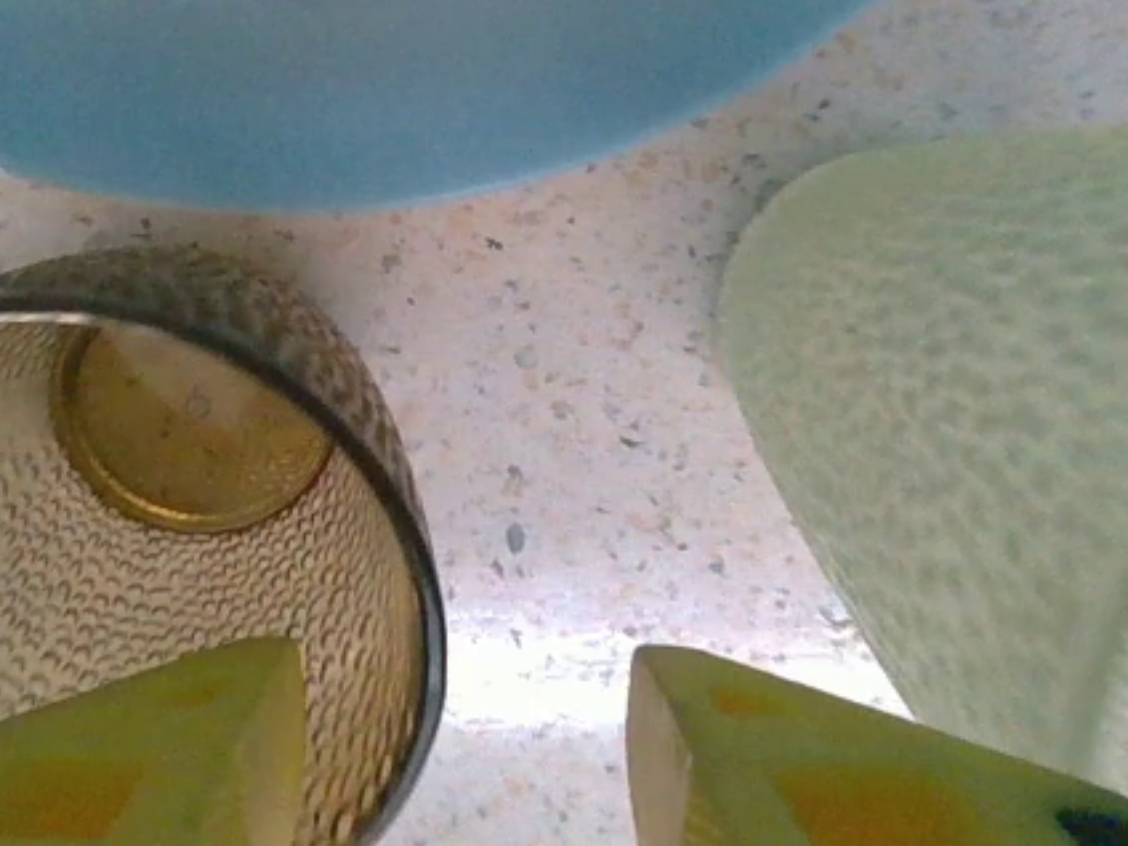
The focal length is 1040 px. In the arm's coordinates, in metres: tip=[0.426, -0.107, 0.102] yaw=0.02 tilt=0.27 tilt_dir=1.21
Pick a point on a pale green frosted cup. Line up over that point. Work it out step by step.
Pale green frosted cup: pixel (1014, 352)
Where the gripper would land: (455, 647)
Error right in the picture ≈ 0.046 m
Error up in the picture ≈ 0.032 m
Picture right, in the arm's axes = (cos(yaw), sin(yaw)) = (cos(0.02), sin(0.02)) = (1.000, 0.020)
Picture up, in the arm's axes = (-sin(yaw), cos(yaw)) = (-0.020, 1.000)
Move = error right × picture right + error up × picture up = 0.046 × (1.000, 0.020) + 0.032 × (-0.020, 1.000) = (0.045, 0.033) m
Goal = tip + move = (0.426, -0.107) + (0.045, 0.033) = (0.471, -0.074) m
Distance to move = √(0.045² + 0.033²) = 0.056 m
Lined up before the move (within 0.02 m)? 0.056 ≥ 0.02, so no
